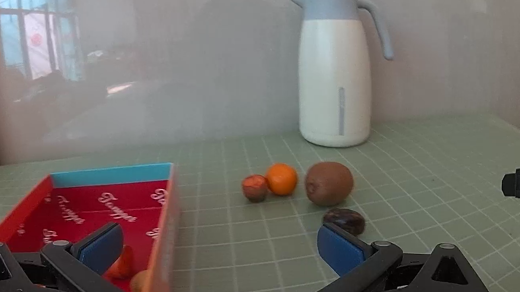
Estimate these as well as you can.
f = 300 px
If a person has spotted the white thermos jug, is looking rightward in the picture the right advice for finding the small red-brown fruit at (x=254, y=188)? no
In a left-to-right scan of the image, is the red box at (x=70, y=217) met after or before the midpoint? before
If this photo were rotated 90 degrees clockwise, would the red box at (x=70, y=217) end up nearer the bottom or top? top
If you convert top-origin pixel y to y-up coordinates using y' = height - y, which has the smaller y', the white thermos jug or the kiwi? the kiwi
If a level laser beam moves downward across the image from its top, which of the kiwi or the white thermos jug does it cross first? the white thermos jug
